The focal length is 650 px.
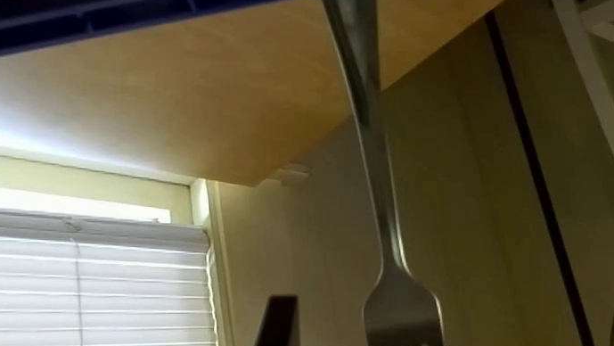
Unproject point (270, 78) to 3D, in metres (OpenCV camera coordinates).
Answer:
(-0.037, -0.097, 0.699)

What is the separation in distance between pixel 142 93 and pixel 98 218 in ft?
0.705

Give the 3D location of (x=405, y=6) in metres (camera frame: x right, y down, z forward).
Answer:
(0.094, -0.156, 0.628)

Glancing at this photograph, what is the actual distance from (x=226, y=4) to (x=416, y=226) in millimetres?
992

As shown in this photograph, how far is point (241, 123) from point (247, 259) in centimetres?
23.0

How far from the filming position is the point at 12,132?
74.1 centimetres

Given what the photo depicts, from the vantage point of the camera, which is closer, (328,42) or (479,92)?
(328,42)

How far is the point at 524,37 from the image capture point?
4.160 ft

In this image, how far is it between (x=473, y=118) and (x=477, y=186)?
0.470 ft

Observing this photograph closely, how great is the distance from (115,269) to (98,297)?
0.042 m

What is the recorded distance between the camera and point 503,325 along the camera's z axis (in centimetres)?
122.0

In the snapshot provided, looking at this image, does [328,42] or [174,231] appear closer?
[328,42]

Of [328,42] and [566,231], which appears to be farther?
[566,231]

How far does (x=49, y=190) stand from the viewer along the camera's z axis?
2.743 feet

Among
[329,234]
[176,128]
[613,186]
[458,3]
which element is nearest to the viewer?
[458,3]

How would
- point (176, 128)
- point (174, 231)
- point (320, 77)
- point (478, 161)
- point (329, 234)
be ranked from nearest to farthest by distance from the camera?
point (320, 77), point (176, 128), point (174, 231), point (329, 234), point (478, 161)

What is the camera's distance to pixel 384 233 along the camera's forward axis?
212 millimetres

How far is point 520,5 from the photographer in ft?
4.183

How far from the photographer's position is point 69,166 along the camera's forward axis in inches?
34.02

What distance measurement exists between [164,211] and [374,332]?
74.8 centimetres

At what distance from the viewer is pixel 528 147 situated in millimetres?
1188

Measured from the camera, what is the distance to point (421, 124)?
4.232ft

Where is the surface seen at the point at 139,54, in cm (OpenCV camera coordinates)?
(-15.6, -10.9, 64.1)
